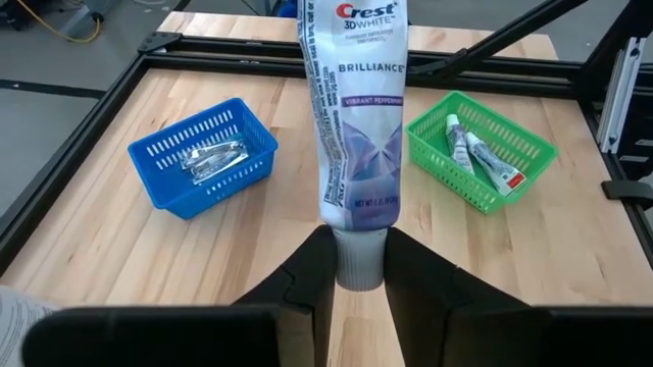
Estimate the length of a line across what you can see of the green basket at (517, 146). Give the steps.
Physical size ~ 11.6 cm
Opposite edges: (448, 186), (500, 115)
Size in the image = sqrt((500 - 448)**2 + (186 - 115)**2) = 88 px
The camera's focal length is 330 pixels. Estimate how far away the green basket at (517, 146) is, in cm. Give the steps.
Distance from the camera = focal length * physical size / size in the image = 330 * 11.6 / 88 = 43.5 cm
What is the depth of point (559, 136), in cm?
48.1
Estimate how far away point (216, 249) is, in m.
0.383
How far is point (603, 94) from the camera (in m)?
0.496
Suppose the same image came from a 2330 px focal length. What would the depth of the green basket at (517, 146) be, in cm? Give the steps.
Distance from the camera = focal length * physical size / size in the image = 2330 * 11.6 / 88 = 307.1 cm
